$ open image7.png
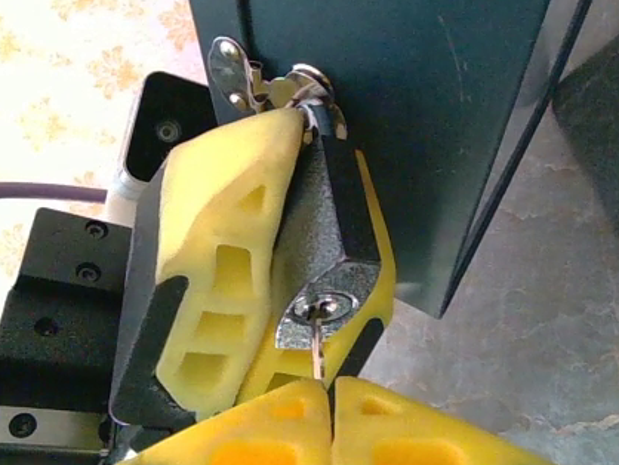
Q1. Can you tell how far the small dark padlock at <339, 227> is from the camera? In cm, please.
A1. Around 9.3 centimetres

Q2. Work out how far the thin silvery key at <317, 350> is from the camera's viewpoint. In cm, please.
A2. Around 10.7 centimetres

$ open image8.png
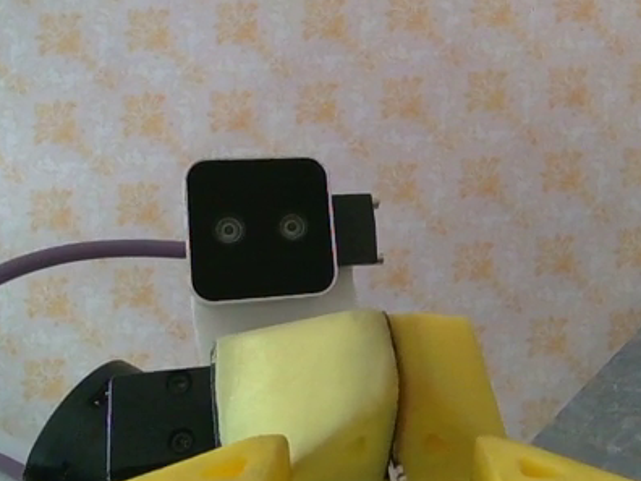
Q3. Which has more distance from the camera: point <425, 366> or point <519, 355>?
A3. Point <519, 355>

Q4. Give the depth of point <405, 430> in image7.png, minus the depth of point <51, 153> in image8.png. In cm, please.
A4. -63.1 centimetres

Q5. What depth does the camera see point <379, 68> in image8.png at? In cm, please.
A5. Around 68.7 centimetres

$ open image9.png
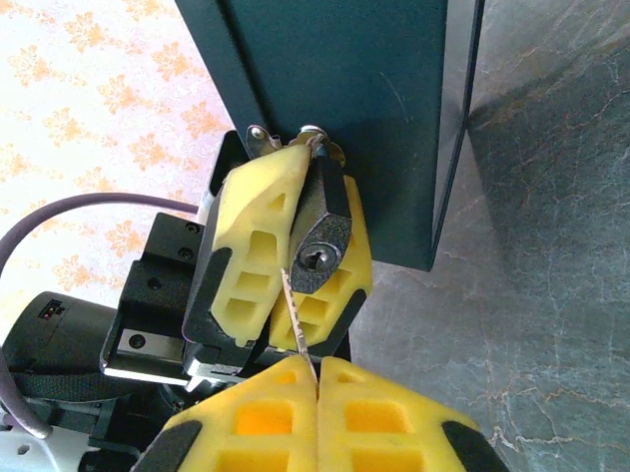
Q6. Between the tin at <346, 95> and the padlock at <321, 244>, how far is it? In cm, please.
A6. Around 4.2 centimetres

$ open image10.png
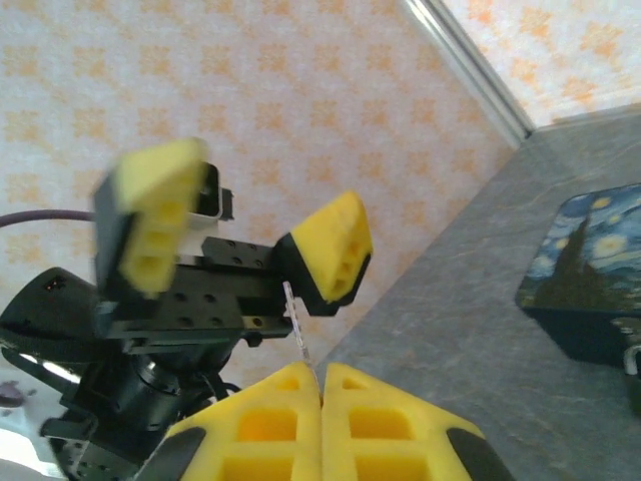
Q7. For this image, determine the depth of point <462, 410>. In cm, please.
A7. Around 37.4 centimetres

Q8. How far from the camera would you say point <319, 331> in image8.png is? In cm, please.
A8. Around 10.1 centimetres

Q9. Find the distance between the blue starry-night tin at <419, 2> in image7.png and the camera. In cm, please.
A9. Around 9.3 centimetres

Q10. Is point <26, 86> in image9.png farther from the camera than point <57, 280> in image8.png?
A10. No

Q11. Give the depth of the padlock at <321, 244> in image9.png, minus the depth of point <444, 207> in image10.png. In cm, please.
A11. -65.1 centimetres

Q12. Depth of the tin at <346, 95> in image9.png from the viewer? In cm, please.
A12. Around 10.7 centimetres

